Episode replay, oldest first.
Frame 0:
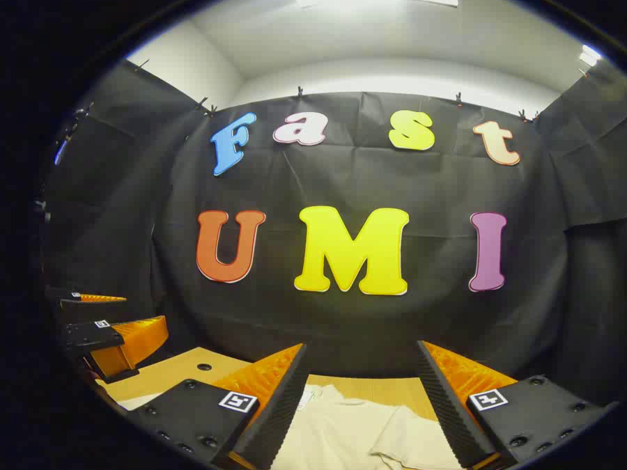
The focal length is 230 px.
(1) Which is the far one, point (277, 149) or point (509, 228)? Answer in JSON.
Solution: {"value": "point (277, 149)"}
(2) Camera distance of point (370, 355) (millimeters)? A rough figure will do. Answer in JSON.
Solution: {"value_mm": 641}
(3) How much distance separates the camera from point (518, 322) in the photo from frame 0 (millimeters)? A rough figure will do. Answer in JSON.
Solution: {"value_mm": 502}
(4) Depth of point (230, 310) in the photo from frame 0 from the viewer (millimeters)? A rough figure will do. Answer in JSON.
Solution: {"value_mm": 775}
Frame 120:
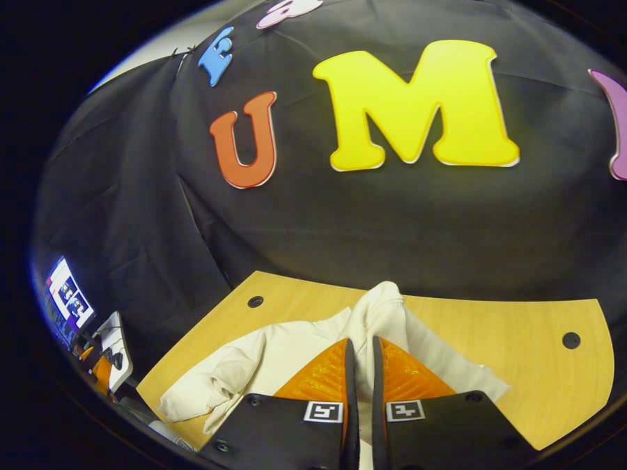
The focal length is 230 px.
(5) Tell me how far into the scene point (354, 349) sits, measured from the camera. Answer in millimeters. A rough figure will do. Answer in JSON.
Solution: {"value_mm": 134}
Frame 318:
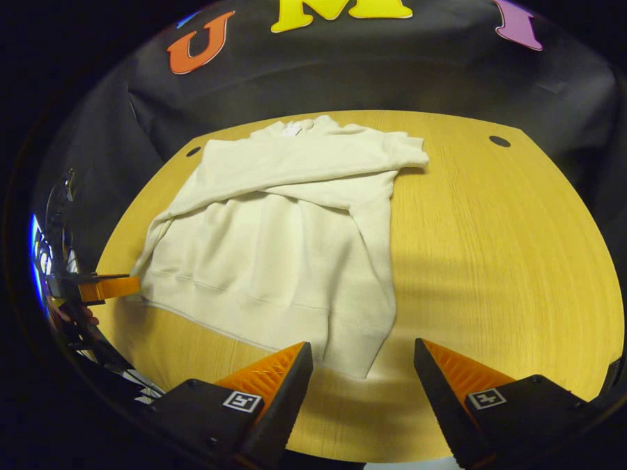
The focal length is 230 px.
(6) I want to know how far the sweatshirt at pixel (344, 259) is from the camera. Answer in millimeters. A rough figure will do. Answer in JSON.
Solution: {"value_mm": 234}
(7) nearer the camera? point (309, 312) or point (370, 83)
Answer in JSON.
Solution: {"value": "point (309, 312)"}
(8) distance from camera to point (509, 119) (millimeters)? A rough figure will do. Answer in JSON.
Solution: {"value_mm": 365}
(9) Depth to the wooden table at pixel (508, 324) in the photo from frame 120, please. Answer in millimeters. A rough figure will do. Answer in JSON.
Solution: {"value_mm": 306}
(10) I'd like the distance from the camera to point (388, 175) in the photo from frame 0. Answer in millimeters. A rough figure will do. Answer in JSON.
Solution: {"value_mm": 768}
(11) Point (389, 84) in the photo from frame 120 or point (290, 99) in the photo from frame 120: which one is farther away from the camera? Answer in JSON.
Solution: {"value": "point (290, 99) in the photo from frame 120"}
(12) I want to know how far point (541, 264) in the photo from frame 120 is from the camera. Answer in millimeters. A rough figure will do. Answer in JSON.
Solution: {"value_mm": 303}
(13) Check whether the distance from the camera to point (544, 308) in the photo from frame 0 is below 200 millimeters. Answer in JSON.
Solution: {"value": false}
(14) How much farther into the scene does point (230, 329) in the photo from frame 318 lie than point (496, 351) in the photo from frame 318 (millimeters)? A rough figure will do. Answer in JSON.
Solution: {"value_mm": 86}
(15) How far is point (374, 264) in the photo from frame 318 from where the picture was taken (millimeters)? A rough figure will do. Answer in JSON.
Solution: {"value_mm": 221}
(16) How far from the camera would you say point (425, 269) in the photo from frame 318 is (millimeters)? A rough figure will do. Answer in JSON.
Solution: {"value_mm": 208}
